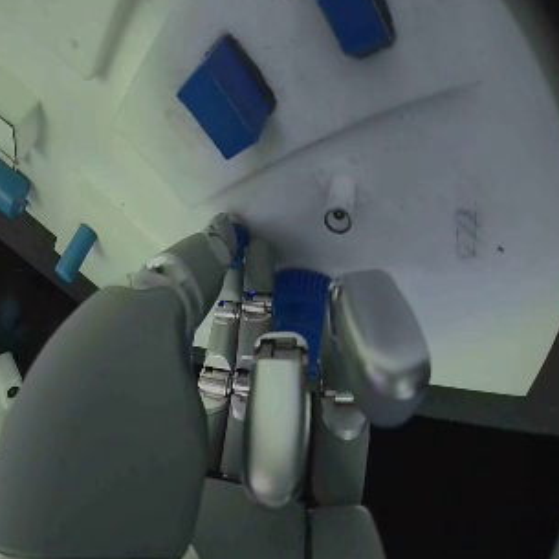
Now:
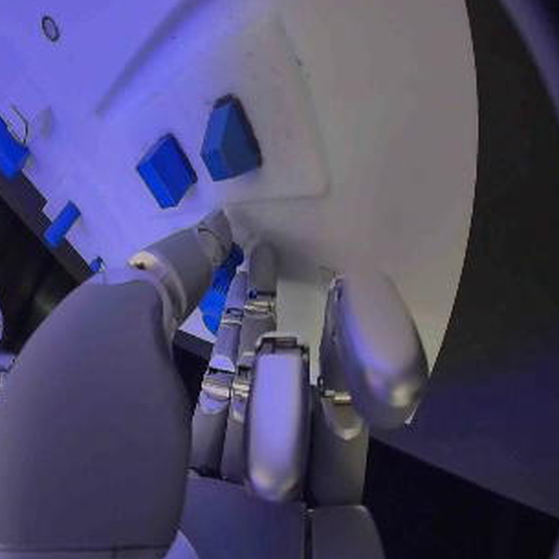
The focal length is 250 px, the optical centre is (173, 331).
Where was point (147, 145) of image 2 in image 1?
[187, 72]
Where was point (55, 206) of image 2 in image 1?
[66, 236]
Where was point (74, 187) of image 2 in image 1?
[84, 204]
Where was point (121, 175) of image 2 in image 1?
[145, 155]
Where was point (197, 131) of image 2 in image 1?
[276, 10]
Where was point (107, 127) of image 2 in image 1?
[117, 90]
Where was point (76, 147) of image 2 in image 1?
[79, 147]
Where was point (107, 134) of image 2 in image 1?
[118, 103]
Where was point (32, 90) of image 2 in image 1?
[15, 87]
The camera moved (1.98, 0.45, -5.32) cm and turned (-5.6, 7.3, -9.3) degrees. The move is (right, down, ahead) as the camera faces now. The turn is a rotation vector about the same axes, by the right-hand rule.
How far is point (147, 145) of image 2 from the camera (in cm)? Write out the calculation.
Match in image 1: (187, 72)
Lens distortion: too large to triangulate
Depth by eye ≈ 11.0 cm
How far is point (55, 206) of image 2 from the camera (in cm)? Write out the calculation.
Match in image 1: (66, 236)
Lens distortion: too large to triangulate
Depth by eye ≈ 26.1 cm
